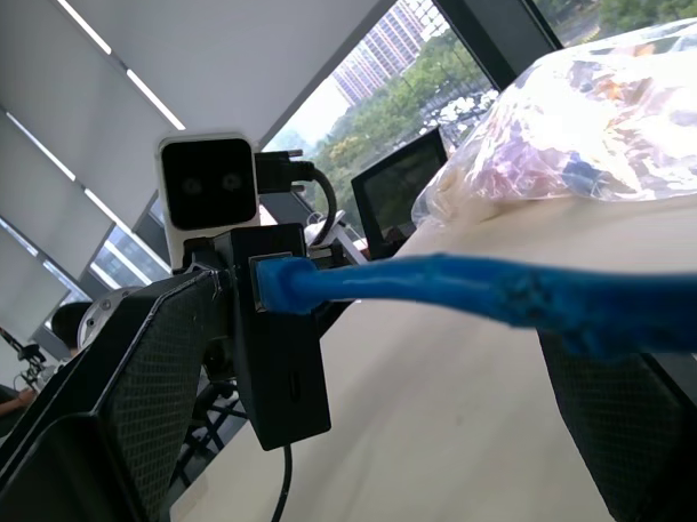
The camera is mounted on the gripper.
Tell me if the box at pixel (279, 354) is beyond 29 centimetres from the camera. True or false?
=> False.
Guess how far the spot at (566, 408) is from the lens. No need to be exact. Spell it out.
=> Nine centimetres.
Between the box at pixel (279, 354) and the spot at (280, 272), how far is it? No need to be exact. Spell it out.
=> Three centimetres.
